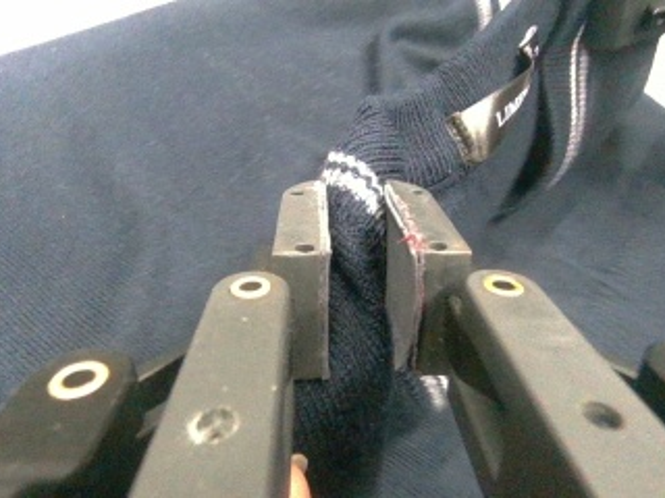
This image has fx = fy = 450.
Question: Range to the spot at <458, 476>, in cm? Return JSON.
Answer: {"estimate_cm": 13.5}

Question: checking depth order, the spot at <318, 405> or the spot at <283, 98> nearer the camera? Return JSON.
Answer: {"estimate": "spot at <318, 405>"}

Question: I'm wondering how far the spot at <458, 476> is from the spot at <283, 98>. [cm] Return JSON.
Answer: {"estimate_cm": 18.7}

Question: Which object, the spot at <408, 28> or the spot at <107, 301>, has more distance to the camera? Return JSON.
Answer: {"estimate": "spot at <408, 28>"}

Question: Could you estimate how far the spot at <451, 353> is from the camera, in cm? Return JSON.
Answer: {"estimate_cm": 8.4}

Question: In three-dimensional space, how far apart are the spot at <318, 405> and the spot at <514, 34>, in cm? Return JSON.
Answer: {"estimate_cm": 14.1}

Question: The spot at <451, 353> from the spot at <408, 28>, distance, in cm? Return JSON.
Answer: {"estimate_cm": 25.7}

